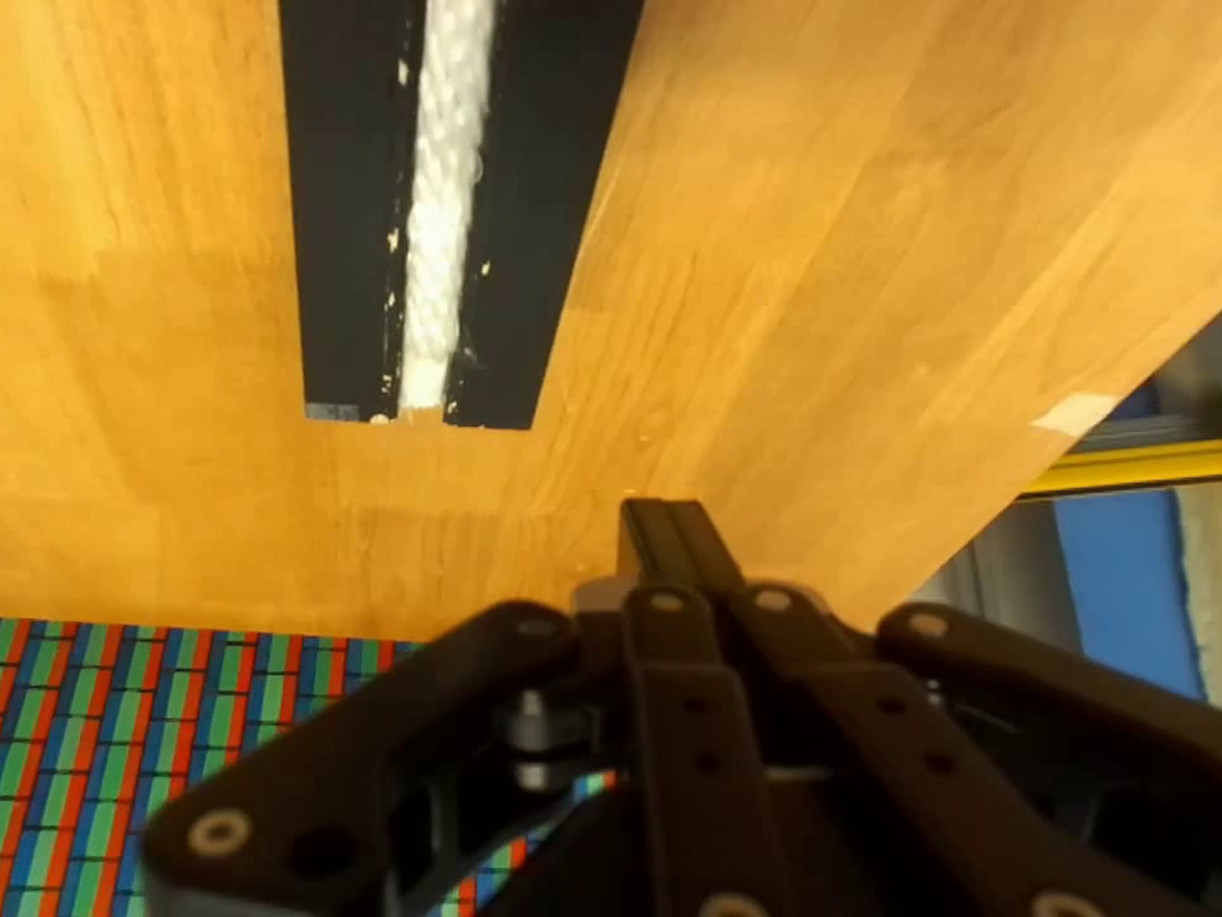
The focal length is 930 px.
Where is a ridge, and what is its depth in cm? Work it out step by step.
Location: (451, 153)
Edges: (411, 202), (473, 208)
Span in the image = sqrt((473 - 411)**2 + (208 - 202)**2) = 62 px
Physical span ~ 1.4 cm
Depth = focal length * physical span / span in the image = 930 * 1.4 / 62 = 21.0 cm
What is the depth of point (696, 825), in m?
0.077
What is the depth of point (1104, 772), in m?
0.102
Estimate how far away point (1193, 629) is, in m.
0.933
